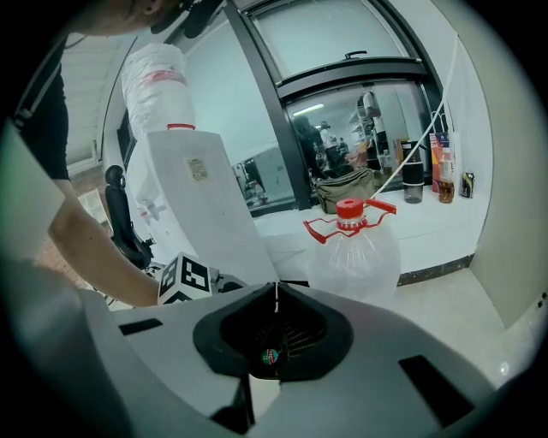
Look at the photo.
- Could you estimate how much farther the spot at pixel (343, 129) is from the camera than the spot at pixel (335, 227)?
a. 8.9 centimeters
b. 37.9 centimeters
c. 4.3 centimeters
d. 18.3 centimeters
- b.
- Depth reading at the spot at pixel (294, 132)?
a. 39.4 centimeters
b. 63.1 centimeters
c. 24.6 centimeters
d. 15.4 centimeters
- b.
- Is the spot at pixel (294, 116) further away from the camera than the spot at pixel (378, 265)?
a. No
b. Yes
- b.
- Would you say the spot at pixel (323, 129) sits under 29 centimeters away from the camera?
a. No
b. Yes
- a.
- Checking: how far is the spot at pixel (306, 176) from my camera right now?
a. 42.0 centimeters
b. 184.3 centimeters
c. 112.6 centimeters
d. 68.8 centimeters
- d.
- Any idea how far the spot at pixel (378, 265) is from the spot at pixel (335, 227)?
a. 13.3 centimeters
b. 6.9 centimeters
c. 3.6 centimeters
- a.
